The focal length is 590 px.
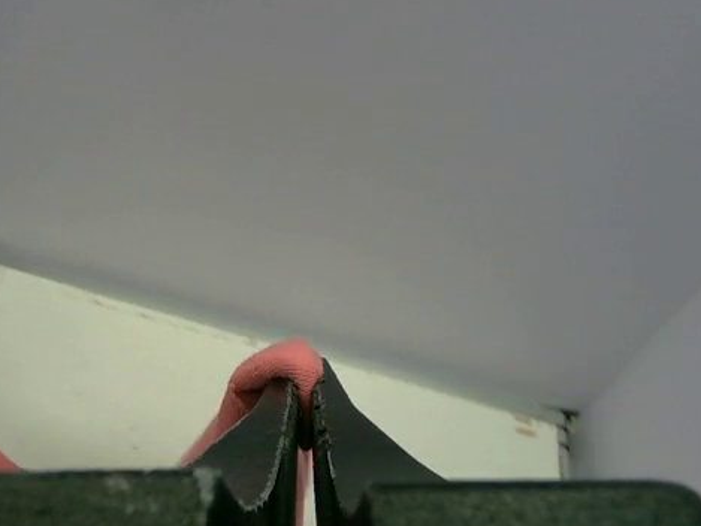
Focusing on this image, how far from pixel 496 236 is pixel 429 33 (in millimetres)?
243

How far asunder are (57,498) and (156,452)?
0.720 m

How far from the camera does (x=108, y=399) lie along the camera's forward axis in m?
0.720

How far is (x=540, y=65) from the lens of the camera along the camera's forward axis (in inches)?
21.52

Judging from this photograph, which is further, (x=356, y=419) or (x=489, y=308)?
(x=489, y=308)

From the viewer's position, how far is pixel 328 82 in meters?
0.587

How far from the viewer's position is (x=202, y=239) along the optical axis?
75.3cm

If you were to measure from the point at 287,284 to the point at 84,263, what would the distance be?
30.2 centimetres

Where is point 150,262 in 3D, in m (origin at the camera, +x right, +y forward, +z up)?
(-0.277, 0.796, 0.001)

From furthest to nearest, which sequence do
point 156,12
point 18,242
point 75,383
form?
point 18,242
point 75,383
point 156,12

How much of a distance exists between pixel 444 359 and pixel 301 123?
39.8cm

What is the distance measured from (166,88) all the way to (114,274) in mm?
323

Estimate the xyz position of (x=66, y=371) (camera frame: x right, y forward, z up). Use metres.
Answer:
(-0.369, 0.735, -0.141)

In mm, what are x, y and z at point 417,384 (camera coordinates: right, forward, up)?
(95, 840, -174)

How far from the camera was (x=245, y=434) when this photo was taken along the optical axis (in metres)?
0.093

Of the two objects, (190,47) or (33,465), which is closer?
(190,47)

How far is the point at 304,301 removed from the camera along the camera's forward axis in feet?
2.619

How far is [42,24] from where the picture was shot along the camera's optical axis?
0.589 meters

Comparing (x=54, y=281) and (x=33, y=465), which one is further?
(x=54, y=281)

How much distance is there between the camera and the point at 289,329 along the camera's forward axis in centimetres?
84.3

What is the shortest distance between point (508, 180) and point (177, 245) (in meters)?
0.423

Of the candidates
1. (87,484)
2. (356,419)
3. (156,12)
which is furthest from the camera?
(156,12)

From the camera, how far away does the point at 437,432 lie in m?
0.790
